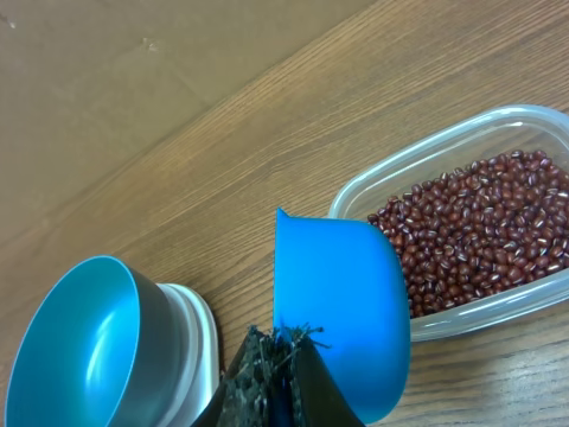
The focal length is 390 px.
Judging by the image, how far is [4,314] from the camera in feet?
2.02

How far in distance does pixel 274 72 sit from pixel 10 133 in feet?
1.25

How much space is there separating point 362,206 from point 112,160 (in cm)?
47.0

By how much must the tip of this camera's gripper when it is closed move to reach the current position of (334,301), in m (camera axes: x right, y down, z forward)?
(0.014, -0.008, 0.020)

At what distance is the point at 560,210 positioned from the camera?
213 mm

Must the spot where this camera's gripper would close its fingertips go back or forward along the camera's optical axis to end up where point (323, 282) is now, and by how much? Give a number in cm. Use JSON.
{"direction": "forward", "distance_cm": 2.3}

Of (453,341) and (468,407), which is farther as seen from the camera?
(453,341)

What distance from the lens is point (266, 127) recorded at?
1.508ft

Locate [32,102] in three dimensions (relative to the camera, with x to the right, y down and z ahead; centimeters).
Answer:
(-33.1, -14.6, 50.5)

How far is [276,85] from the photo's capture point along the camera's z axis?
1.584 ft

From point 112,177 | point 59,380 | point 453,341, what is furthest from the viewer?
point 112,177

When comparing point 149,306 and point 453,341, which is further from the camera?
point 149,306

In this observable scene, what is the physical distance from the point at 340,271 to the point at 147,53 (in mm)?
450

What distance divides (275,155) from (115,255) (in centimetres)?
26.2

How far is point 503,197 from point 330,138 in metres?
0.20

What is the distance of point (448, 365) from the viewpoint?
0.25 m

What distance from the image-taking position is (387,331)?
11.3 cm

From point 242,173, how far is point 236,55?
16.0 cm

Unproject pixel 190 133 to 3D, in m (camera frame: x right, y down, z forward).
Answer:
(-0.133, -0.113, 0.544)

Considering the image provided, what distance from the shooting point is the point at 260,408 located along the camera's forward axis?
0.195ft

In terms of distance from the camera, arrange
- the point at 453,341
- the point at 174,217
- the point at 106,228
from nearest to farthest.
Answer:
the point at 453,341 < the point at 174,217 < the point at 106,228

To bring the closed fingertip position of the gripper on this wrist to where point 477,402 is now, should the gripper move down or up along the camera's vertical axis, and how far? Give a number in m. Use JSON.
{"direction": "down", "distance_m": 0.083}

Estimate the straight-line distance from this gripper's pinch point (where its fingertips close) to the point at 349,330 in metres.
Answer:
0.02

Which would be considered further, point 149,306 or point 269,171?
point 269,171

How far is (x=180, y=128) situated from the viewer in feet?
1.85

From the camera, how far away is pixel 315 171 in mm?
387

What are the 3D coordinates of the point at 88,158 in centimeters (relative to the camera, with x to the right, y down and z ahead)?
(-30.3, -8.5, 59.4)
